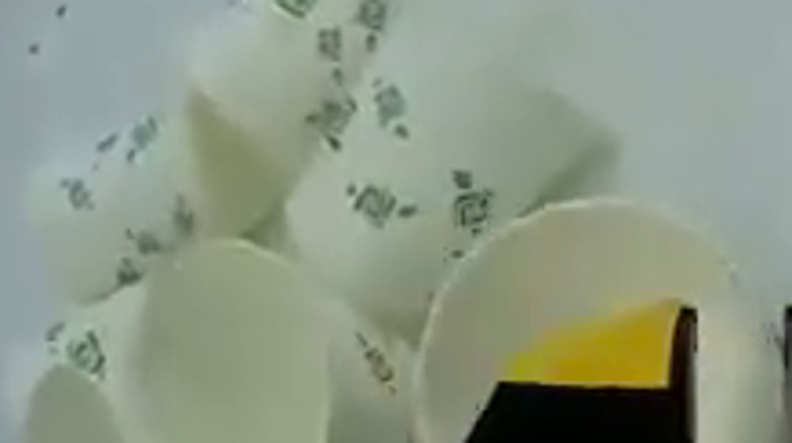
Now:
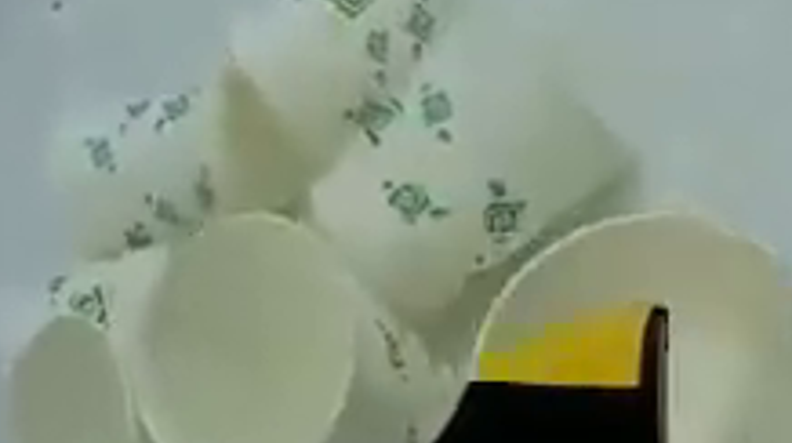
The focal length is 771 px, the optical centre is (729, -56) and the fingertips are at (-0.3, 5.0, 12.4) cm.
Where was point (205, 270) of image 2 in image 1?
[179, 304]
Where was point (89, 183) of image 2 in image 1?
[70, 225]
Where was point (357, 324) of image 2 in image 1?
[331, 346]
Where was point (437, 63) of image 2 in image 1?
[389, 55]
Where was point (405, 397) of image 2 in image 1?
[395, 410]
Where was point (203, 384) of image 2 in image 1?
[189, 420]
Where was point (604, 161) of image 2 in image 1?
[573, 140]
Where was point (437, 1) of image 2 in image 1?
out of view
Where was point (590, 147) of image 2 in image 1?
[556, 126]
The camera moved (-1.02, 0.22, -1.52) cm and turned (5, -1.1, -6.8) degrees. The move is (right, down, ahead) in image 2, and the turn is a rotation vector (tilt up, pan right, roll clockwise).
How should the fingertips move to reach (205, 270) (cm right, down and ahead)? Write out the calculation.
In image 1: (179, 304)
Lens distortion: too large to triangulate
Depth by eye ≈ 14.7 cm
Right of the camera ≈ -13.1 cm
Down from the camera ≈ 8.2 cm
From the fingertips = (right, down, depth) - fingertips = (-13.1, 8.2, 14.7) - (-0.3, 5.0, 12.4) = (-12.8, 3.2, 2.3) cm
Would the fingertips close on that exact spot? no
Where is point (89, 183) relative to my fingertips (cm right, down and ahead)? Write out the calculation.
In image 1: (70, 225)
Lens distortion: too large to triangulate
Depth by eye ≈ 19.0 cm
Right of the camera ≈ -22.5 cm
Down from the camera ≈ 8.4 cm
From the fingertips = (right, down, depth) - fingertips = (-22.5, 8.4, 19.0) - (-0.3, 5.0, 12.4) = (-22.2, 3.4, 6.6) cm
Would the fingertips close on that exact spot? no
